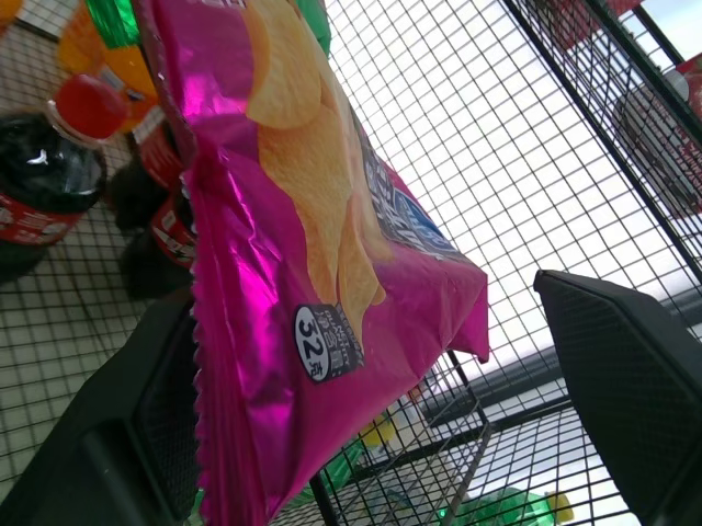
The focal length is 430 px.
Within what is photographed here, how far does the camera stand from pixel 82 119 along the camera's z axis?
210 mm

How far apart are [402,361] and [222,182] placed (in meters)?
0.064

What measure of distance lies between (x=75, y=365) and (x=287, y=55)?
0.271 metres

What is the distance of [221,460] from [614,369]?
0.066 meters

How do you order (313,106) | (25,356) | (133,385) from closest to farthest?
(133,385) → (313,106) → (25,356)

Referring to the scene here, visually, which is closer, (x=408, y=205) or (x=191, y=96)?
(x=191, y=96)

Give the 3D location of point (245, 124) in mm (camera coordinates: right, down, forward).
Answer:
(-19, -25, 77)

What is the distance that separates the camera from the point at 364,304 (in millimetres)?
99

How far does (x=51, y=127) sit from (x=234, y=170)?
0.204 metres

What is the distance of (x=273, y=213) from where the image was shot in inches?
2.93

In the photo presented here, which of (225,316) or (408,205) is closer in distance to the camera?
(225,316)

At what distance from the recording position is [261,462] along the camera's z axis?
6.2 centimetres

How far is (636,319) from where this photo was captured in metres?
0.071

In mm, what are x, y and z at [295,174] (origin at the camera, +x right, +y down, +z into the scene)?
(-11, -18, 87)

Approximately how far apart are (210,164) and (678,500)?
0.086 meters

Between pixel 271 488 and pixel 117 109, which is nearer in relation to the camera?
pixel 271 488

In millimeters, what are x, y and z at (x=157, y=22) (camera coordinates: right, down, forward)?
(-31, -39, 68)

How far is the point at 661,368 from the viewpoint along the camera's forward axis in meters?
0.063

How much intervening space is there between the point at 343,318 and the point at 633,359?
0.165 feet

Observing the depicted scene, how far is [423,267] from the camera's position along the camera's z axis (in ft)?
0.449

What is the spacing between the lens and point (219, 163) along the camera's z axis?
0.068 meters

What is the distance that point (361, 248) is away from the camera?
10.9 centimetres

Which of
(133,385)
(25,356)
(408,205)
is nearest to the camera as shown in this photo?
(133,385)
